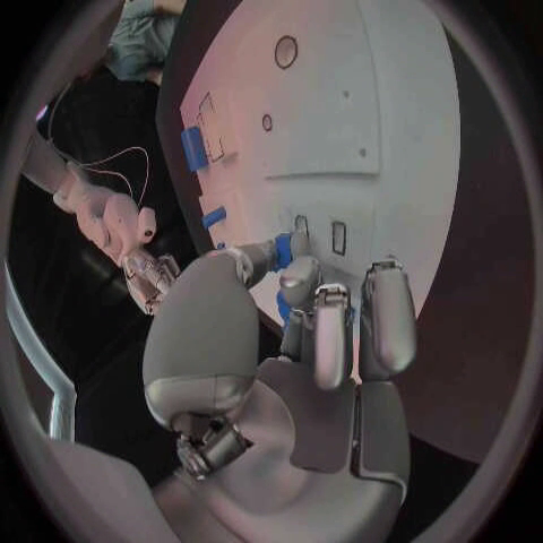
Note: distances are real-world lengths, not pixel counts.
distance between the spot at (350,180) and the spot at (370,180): 0.6in
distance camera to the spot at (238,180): 7.5in
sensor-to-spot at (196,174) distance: 11.4in
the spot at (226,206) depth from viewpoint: 9.5in
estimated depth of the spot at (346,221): 4.2in
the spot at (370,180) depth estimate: 3.3in
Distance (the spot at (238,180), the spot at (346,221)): 5.8in
